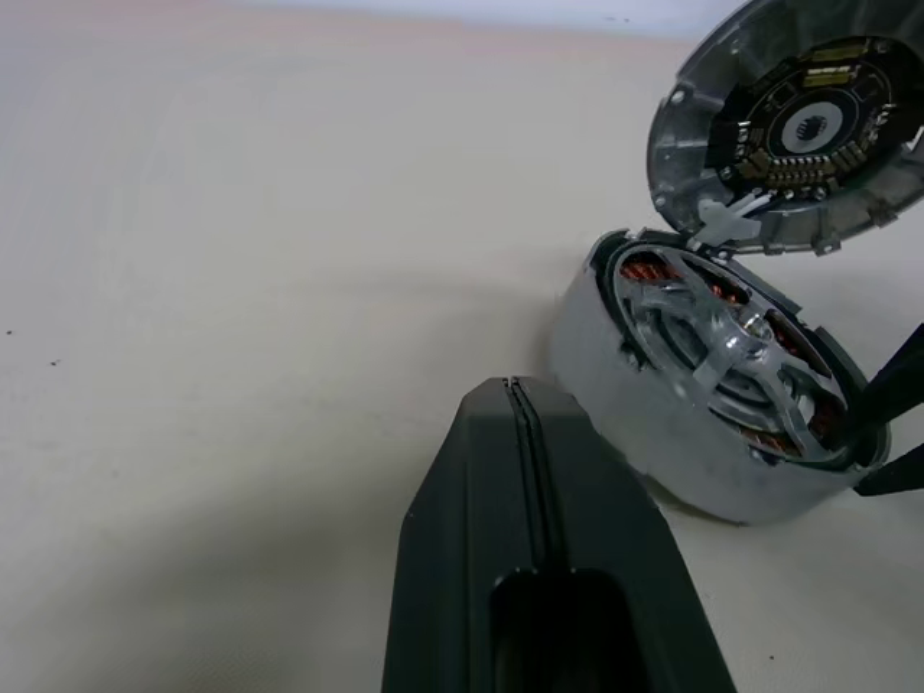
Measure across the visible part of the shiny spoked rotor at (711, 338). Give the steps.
Real span ~ 7.5 cm
Edges: (616, 262), (830, 432)
Apparent span = sqrt((830 - 616)**2 + (432 - 262)**2) = 273 px
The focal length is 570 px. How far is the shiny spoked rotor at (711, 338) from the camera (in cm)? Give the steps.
Depth = focal length * real span / apparent span = 570 * 7.5 / 273 = 15.7 cm
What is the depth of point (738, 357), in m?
0.157
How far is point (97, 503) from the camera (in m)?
0.120
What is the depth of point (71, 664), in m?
0.096
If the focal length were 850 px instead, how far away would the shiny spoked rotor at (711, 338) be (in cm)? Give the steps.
Depth = focal length * real span / apparent span = 850 * 7.5 / 273 = 23.4 cm
